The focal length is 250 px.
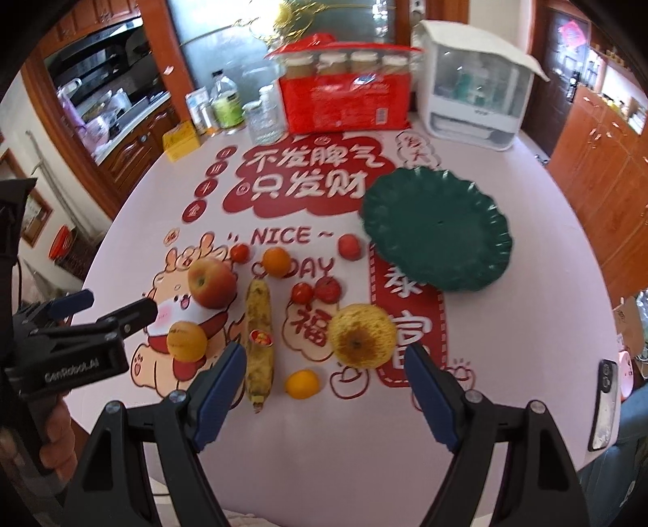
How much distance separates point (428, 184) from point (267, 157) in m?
0.332

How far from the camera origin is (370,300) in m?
0.299

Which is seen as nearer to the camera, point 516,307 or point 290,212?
point 516,307

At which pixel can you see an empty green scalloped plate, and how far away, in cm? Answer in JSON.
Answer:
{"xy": [438, 229], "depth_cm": 33.3}

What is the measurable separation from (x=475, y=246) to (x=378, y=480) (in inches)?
13.03

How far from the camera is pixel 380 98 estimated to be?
416mm

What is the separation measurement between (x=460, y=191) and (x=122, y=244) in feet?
2.248

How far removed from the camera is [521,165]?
0.422 m

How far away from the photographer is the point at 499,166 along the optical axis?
41.9cm

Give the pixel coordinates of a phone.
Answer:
[606, 410]

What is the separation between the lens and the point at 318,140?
1.612 ft

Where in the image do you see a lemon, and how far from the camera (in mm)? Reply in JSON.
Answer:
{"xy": [303, 384], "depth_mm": 234}

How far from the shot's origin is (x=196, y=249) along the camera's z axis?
1.204ft

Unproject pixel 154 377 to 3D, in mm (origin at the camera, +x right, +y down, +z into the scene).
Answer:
(-241, 139, 268)

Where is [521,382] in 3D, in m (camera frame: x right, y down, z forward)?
(0.252, 0.133, 0.221)

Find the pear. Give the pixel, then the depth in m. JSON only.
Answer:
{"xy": [361, 335], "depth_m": 0.225}

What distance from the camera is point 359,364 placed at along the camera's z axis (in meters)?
0.229

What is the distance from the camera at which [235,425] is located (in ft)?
0.778

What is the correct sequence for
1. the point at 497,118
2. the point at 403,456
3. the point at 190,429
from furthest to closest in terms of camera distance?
the point at 497,118 → the point at 403,456 → the point at 190,429

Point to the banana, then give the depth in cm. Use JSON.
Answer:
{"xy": [259, 337], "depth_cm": 25.5}

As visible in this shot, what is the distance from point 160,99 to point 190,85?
1.235m

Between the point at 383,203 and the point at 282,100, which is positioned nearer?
the point at 383,203
